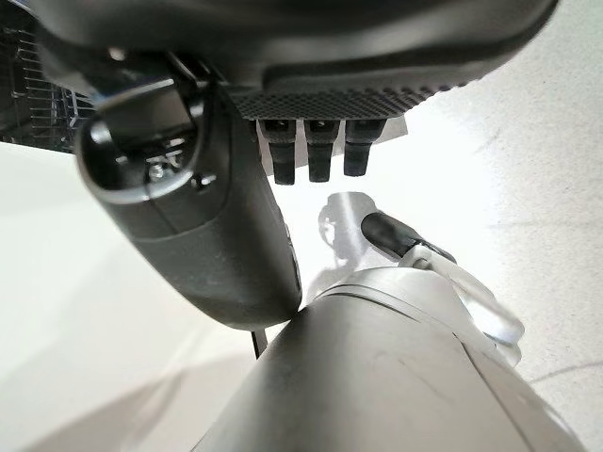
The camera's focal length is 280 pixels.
[INFO] front-most of pixel (330,346), pixel (438,225): Pixel (330,346).
[INFO] distance to pixel (515,121) minus distance to pixel (350,312): 0.44 m.
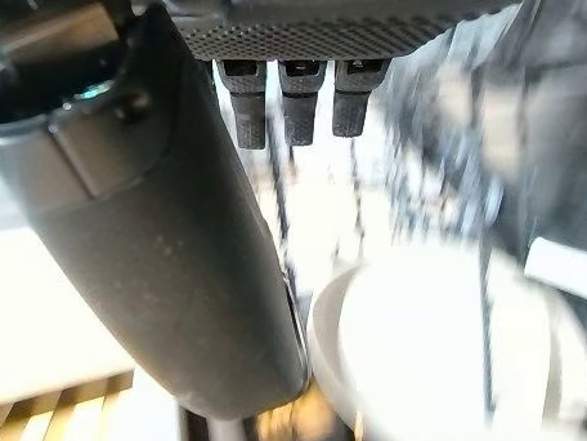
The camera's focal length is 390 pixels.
[INFO] front-most of pixel (411,341), pixel (332,30): Pixel (332,30).
